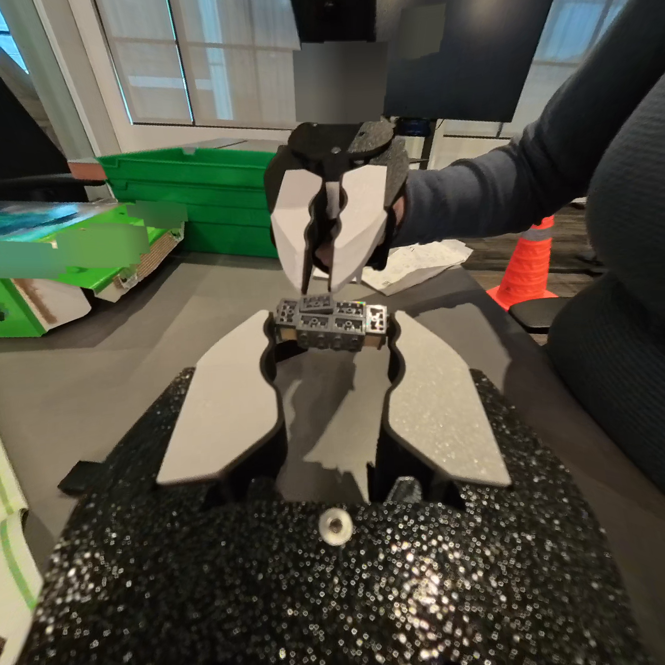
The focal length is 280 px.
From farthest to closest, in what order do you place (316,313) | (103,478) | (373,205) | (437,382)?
(373,205) → (316,313) → (437,382) → (103,478)

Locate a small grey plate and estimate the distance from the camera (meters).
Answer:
(316, 303), 0.135 meters

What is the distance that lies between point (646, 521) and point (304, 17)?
341mm

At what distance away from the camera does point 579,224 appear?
3.036 meters

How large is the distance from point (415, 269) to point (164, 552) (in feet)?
1.327

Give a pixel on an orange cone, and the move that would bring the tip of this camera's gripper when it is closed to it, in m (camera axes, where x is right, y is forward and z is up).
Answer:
(529, 262), offset (1.030, 1.318, 0.357)

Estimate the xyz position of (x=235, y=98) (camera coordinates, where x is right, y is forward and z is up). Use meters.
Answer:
(-1.105, 3.173, 2.661)

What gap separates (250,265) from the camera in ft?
1.393

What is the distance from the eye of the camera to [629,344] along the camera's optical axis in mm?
192

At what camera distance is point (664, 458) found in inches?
6.46

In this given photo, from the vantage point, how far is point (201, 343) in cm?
27.4

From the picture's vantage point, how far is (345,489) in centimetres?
17.0

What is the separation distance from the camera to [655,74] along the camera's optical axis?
0.212 m

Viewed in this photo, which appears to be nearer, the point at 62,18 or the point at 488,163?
the point at 488,163

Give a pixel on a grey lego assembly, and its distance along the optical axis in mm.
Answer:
(345, 325), 130 mm

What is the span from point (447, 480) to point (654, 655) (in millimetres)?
165

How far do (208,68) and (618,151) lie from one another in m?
4.247

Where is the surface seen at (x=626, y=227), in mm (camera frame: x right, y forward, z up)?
(179, 170, 64)

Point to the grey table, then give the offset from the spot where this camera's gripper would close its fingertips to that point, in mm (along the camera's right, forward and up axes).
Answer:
[144,360], offset (-171, 109, -34)

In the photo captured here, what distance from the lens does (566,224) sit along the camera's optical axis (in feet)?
9.937
